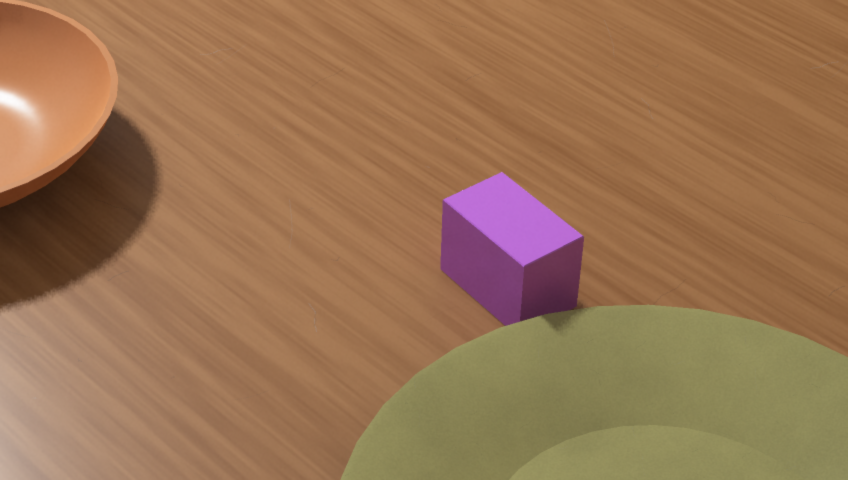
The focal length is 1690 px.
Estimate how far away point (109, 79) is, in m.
0.699
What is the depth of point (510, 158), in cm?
71.4
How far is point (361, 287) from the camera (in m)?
0.650
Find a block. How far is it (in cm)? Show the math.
Location: (510, 251)
Edge pixels: (443, 201), (576, 306)
Span in the image = sqrt((576 - 443)**2 + (306 - 201)**2) = 169 px
Real span ~ 6.5 cm
Distance from the camera = focal length * real span / span in the image = 1690 * 6.5 / 169 = 65.0 cm
